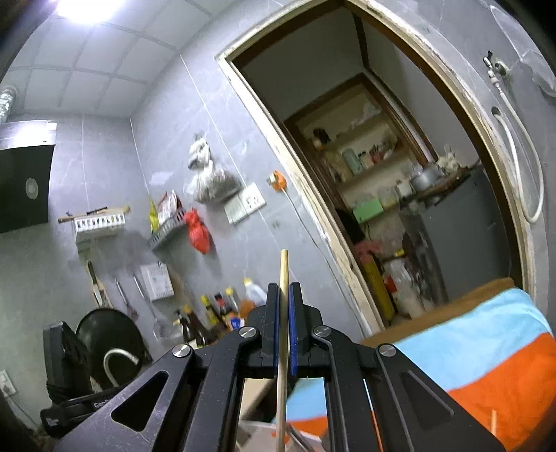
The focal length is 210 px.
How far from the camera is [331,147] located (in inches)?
72.62

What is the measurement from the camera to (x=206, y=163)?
2.450ft

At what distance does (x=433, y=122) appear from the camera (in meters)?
0.991

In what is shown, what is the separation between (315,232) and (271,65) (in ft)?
5.113

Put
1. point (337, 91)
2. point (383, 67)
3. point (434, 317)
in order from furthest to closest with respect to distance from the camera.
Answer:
point (337, 91)
point (383, 67)
point (434, 317)

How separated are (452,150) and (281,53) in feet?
4.788

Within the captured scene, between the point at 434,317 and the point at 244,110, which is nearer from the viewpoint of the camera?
the point at 434,317

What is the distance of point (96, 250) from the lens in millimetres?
673

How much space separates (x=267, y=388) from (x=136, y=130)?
1539mm

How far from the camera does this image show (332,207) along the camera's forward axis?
0.768m

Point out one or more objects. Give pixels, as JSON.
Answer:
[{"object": "light wooden chopstick", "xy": [284, 271]}]

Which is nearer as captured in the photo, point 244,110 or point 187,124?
point 244,110

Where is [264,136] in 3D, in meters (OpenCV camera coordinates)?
(-0.053, -0.355, 0.715)

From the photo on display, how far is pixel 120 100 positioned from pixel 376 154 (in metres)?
2.095

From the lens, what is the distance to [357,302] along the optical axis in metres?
0.682

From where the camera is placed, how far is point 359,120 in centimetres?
171.6

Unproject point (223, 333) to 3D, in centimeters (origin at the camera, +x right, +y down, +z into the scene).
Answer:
(-23.5, 41.7, 81.6)

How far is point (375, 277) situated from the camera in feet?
4.775
